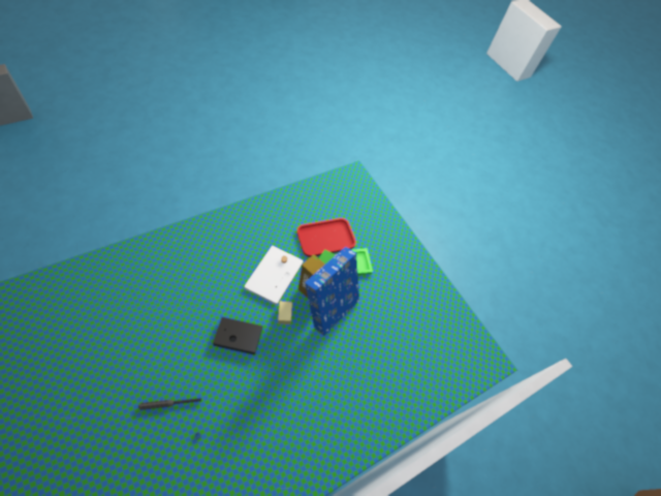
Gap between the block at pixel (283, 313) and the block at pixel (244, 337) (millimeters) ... 40 mm
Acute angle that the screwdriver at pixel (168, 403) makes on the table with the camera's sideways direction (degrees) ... 8°
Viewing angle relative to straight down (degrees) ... 33°
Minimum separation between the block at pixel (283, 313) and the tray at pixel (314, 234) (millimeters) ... 159 mm
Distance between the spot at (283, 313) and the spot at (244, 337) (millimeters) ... 112 mm
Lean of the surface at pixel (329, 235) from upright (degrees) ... 90°
